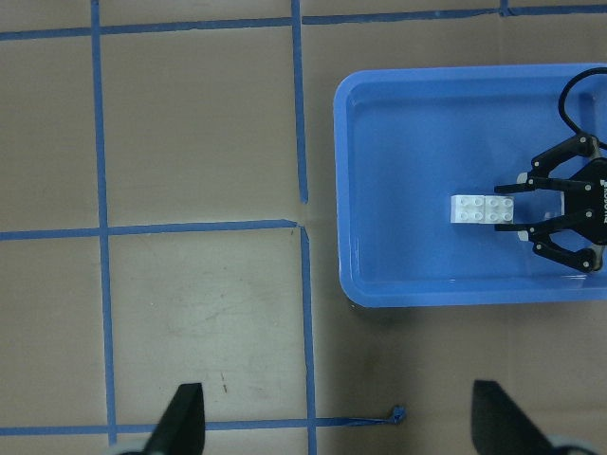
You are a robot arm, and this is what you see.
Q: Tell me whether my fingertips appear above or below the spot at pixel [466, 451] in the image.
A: above
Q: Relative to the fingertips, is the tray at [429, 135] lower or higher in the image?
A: higher
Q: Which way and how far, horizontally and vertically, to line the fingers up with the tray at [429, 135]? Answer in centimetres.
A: right: 13, up: 13
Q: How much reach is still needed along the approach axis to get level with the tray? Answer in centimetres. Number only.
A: 37
